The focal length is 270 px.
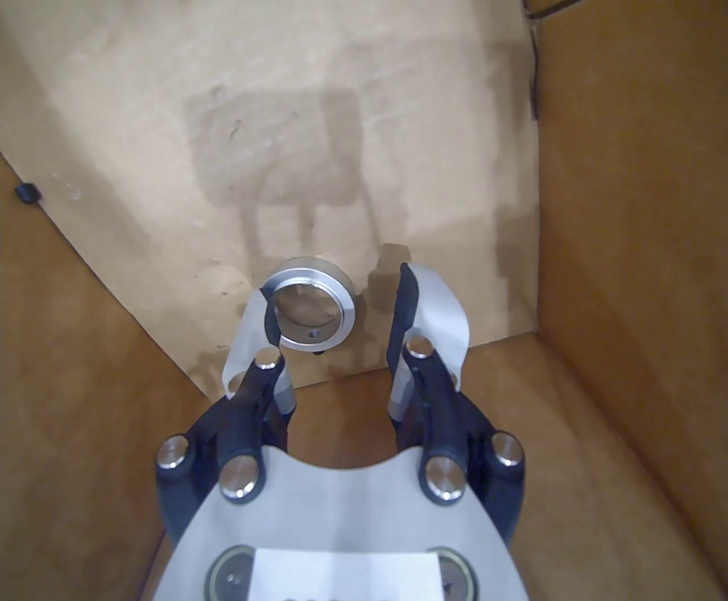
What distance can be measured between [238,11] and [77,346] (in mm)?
155

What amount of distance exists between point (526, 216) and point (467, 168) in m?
0.036

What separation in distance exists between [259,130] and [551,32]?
10.4 centimetres

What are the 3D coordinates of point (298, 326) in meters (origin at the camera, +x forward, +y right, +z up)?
(0.144, -0.029, -0.019)

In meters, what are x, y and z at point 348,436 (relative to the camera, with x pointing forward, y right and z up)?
(0.142, -0.002, -0.077)

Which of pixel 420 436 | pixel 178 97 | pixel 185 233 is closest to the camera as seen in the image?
pixel 420 436

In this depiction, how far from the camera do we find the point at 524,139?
100 mm

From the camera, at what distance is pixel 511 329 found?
0.485 feet

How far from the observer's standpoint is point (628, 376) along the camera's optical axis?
85 mm

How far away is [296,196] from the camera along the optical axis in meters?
0.113

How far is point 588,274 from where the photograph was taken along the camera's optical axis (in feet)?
0.312

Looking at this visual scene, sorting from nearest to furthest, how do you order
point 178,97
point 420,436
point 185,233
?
point 420,436 < point 178,97 < point 185,233

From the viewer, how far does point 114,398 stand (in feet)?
0.428

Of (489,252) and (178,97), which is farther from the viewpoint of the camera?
(489,252)

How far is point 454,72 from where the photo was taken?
90 millimetres

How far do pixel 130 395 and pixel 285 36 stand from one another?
0.178 m

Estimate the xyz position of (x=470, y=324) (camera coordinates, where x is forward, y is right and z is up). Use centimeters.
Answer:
(14.7, 6.5, -1.8)

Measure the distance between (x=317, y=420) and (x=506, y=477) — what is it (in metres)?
0.115

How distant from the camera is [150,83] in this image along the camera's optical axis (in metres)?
0.092

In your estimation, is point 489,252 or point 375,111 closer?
point 375,111

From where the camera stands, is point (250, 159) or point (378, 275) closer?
point (250, 159)

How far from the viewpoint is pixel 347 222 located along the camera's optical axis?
0.119 metres

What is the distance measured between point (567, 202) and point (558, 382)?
8.6cm
